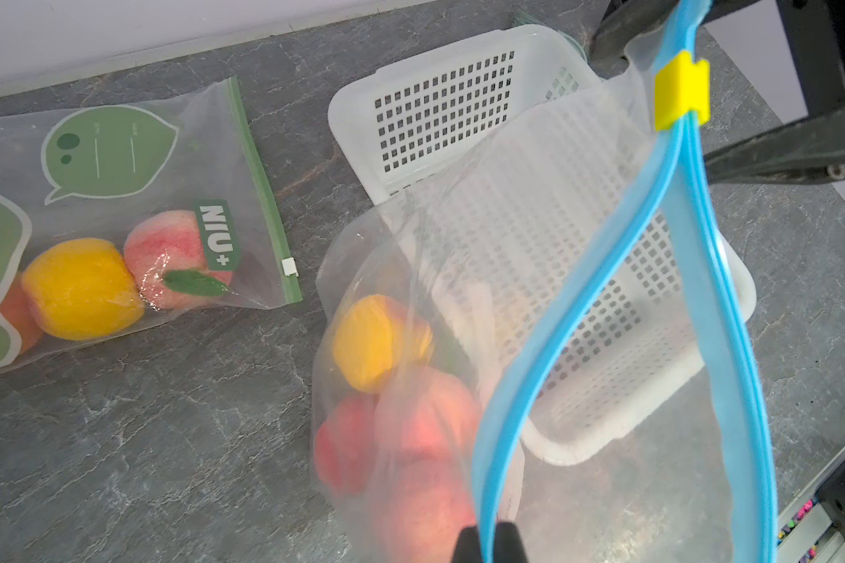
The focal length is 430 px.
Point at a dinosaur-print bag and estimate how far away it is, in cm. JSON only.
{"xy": [48, 230], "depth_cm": 32.6}
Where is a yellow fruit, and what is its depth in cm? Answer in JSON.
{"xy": [78, 283], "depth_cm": 31.2}
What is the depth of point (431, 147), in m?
0.477
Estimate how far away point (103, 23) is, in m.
0.453
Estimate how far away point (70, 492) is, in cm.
32.4
